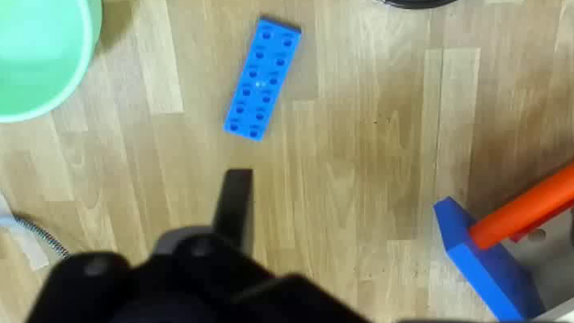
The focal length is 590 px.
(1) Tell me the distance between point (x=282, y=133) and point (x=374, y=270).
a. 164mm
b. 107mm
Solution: a
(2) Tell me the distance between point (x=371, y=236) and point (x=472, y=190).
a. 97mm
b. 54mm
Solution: a
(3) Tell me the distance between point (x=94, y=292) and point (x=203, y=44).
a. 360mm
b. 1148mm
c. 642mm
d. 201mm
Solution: a
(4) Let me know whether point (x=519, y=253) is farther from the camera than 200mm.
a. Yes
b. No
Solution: a
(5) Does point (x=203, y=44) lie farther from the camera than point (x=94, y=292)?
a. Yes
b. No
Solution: a
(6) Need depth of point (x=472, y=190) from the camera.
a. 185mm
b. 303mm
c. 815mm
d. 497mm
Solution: d
